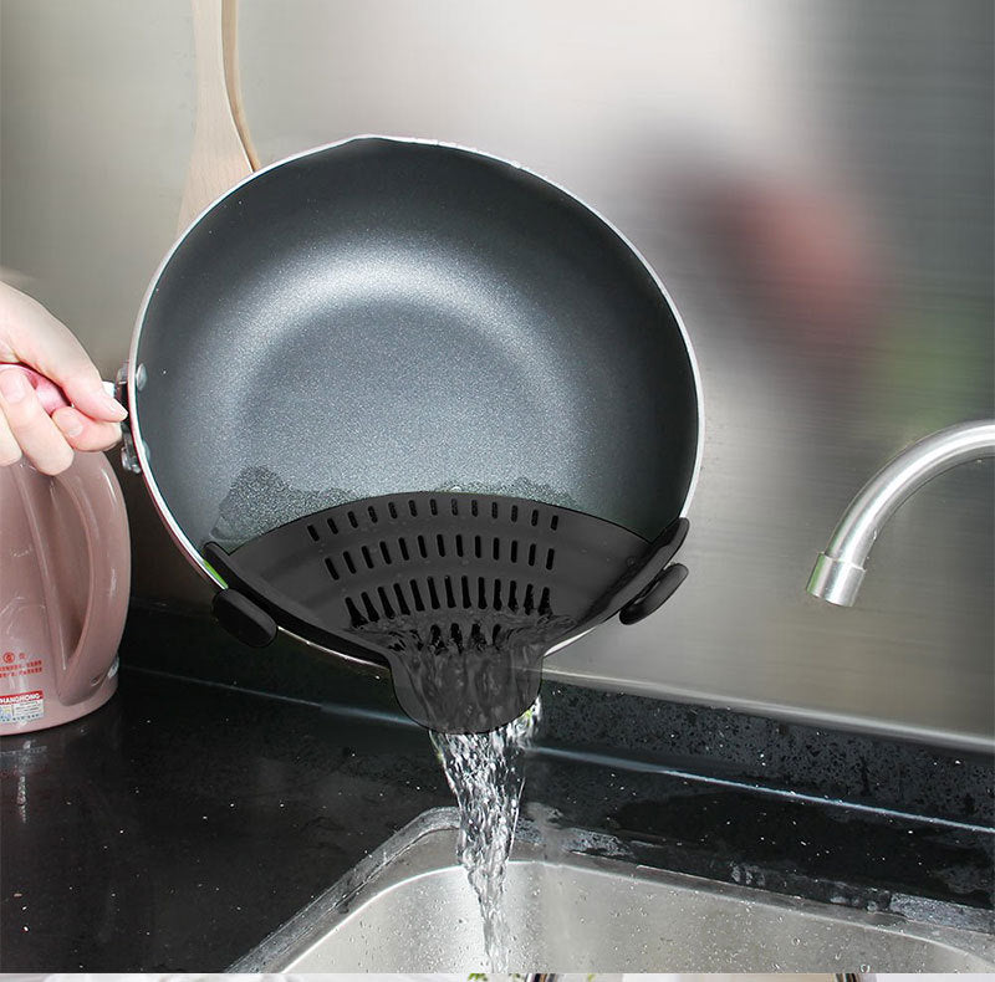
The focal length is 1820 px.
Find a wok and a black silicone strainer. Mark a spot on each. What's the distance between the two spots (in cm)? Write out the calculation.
Wok: at (416, 415), depth ≈ 88.6 cm
Black silicone strainer: at (444, 593), depth ≈ 80.8 cm
Offset across the image ≈ 8.4 cm
Depth offset = 88.6 - 80.8 = 7.8 cm
Total distance = sqrt(offset across the image^2 + depth offset^2) = sqrt(8.4^2 + 7.8^2) = 11.5 cm
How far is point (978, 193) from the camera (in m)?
0.907
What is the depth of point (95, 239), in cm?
106.2
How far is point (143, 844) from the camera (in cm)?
90.9
